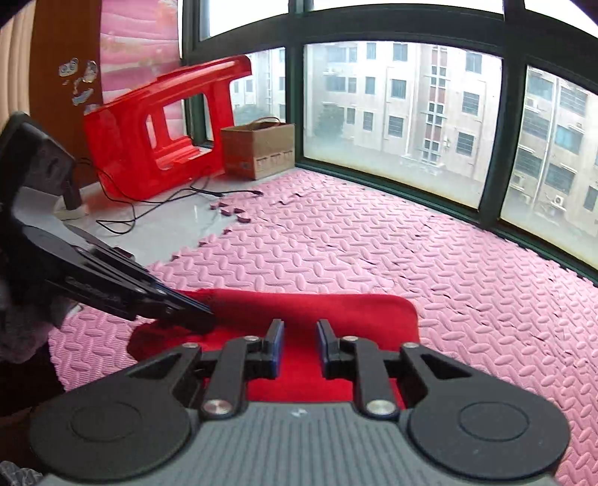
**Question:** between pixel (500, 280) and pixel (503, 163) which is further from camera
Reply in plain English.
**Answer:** Pixel (503, 163) lies farther out.

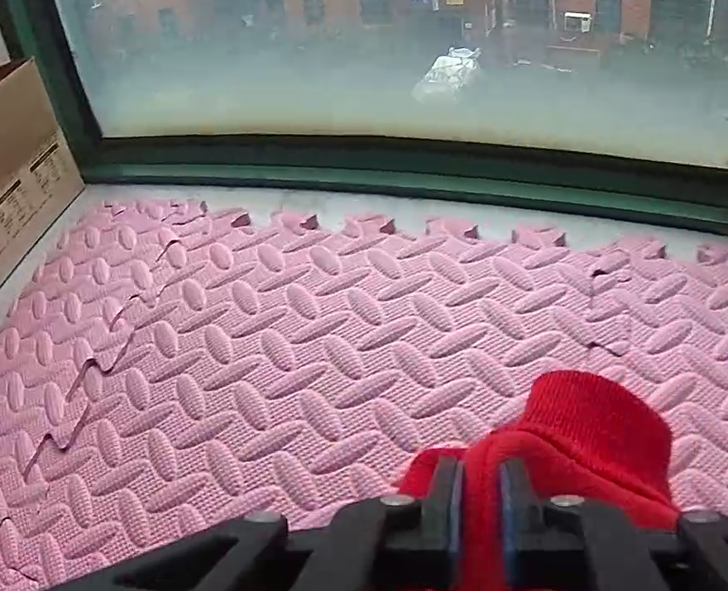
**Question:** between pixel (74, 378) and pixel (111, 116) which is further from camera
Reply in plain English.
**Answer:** Pixel (111, 116) lies farther out.

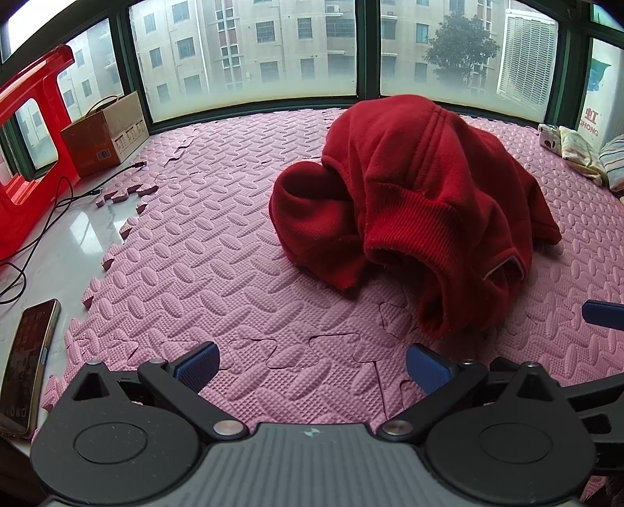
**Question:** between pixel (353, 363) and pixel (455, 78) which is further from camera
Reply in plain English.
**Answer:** Pixel (455, 78) lies farther out.

